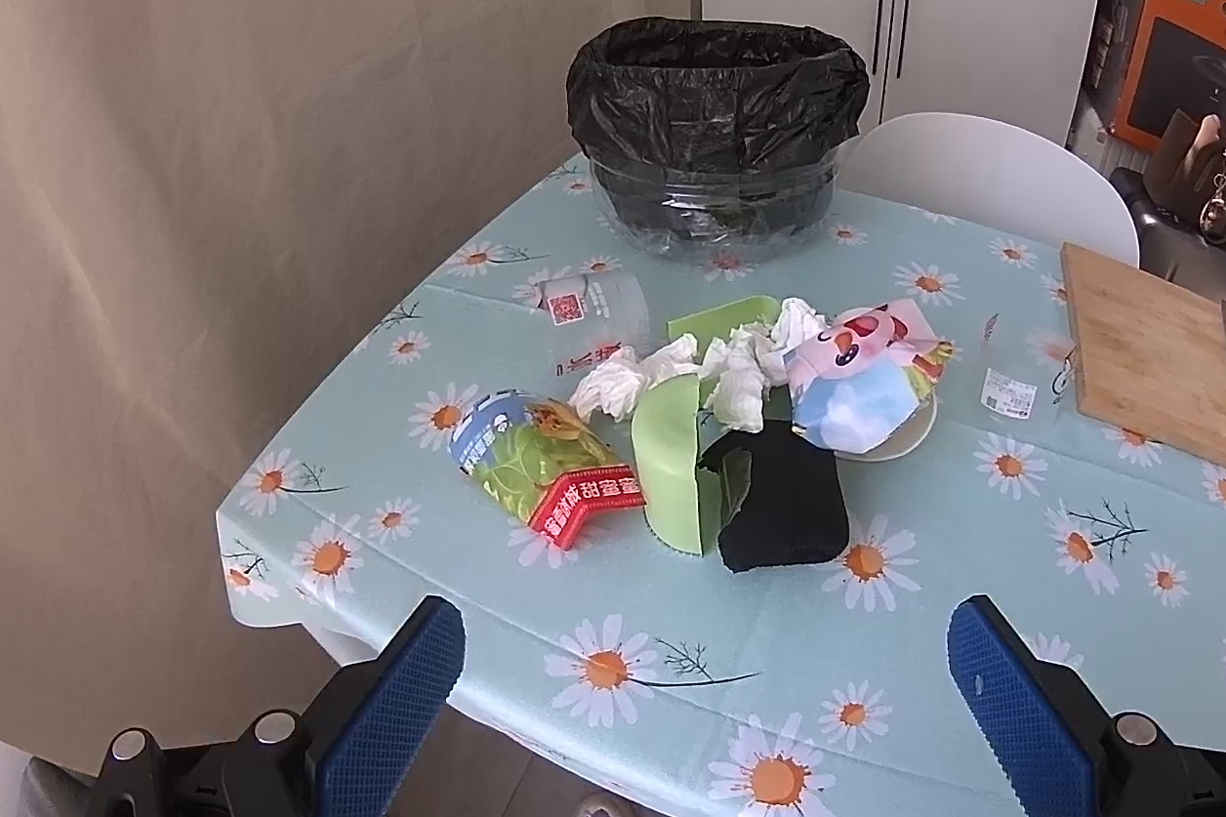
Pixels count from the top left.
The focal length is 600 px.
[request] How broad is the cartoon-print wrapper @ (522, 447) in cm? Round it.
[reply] 7 cm
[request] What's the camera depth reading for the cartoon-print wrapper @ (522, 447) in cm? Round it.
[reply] 33 cm
